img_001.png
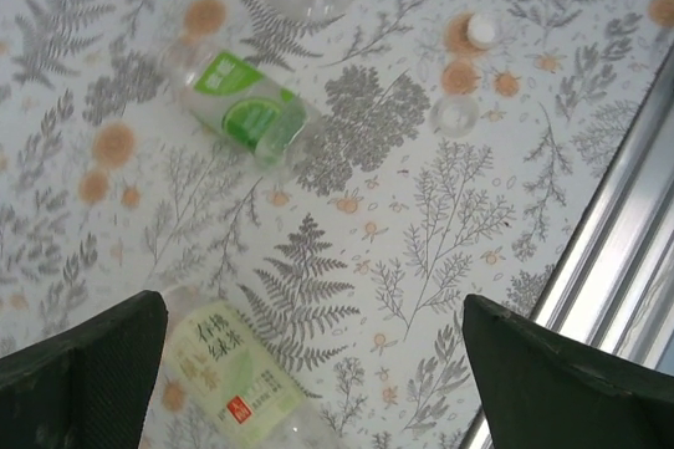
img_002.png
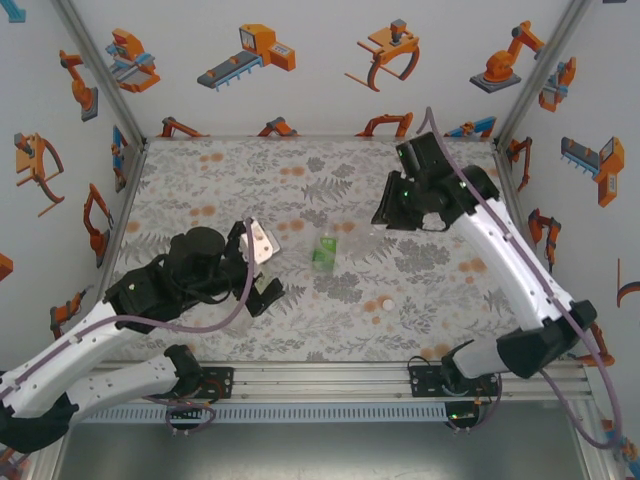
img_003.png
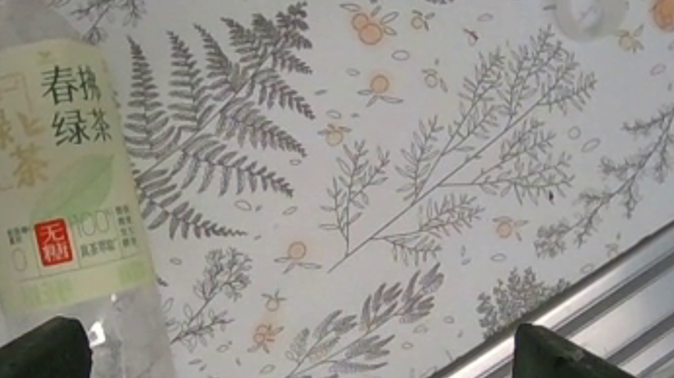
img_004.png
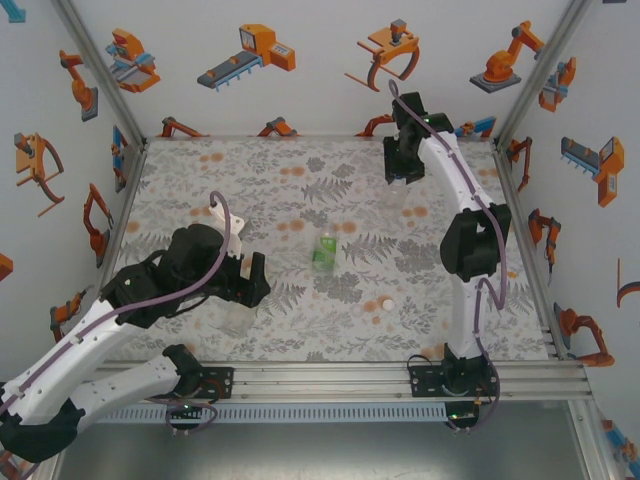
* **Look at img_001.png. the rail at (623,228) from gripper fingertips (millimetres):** 329
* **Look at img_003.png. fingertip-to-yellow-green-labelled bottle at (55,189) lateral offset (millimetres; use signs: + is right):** -90
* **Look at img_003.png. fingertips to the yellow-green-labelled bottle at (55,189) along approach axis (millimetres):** 113
